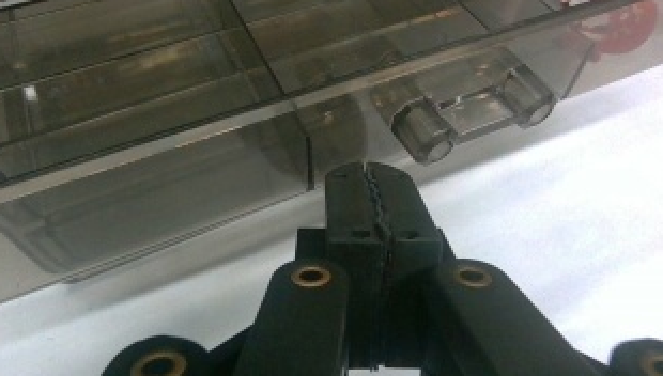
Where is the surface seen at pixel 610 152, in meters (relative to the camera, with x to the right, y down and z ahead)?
(0.123, -0.016, 0.207)

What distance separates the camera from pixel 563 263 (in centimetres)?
17.6

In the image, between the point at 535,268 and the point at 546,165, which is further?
the point at 546,165

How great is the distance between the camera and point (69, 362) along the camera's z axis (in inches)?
6.04

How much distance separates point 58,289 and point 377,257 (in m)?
0.142

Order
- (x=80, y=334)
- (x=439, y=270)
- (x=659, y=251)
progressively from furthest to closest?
(x=659, y=251) > (x=80, y=334) > (x=439, y=270)

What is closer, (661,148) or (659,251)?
(659,251)

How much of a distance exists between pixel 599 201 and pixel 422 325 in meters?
0.149

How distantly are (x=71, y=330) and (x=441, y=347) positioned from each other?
0.465 ft

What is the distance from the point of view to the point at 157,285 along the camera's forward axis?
0.555 feet

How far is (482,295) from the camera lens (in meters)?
0.070

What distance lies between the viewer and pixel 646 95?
22.7 cm

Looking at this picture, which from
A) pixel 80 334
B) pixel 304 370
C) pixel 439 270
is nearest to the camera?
pixel 304 370

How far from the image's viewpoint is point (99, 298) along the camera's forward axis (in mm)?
166

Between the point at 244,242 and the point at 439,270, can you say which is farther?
the point at 244,242

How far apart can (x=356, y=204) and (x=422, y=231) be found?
1.5cm

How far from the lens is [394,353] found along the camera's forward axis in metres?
0.082

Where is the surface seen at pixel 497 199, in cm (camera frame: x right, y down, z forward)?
(6.8, 0.5, 19.2)

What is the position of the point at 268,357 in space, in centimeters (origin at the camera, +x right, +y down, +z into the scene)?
(-0.8, 2.1, 5.7)

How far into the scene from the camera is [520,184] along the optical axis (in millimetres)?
196

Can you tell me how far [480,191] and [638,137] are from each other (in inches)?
3.25

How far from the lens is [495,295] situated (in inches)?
2.75
